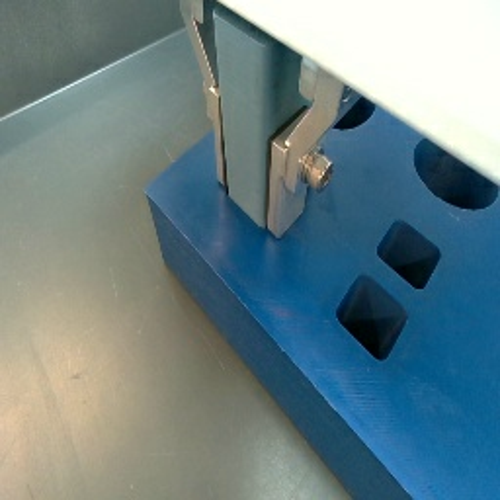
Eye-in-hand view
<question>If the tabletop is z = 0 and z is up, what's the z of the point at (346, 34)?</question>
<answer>Its height is 0.128 m.</answer>
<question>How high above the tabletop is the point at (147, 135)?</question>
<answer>It's 0.000 m up.</answer>
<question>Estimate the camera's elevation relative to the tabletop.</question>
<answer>It's 0.163 m up.</answer>
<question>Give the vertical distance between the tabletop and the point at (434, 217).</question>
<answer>It's 0.047 m up.</answer>
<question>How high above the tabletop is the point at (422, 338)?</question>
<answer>Its height is 0.042 m.</answer>
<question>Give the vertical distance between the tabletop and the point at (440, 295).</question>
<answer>It's 0.043 m up.</answer>
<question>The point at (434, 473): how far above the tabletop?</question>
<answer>Its height is 0.041 m.</answer>
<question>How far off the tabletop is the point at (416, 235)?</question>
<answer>Its height is 0.043 m.</answer>
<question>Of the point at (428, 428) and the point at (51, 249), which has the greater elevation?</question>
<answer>It's the point at (428, 428).</answer>
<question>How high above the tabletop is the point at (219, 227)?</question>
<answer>It's 0.044 m up.</answer>
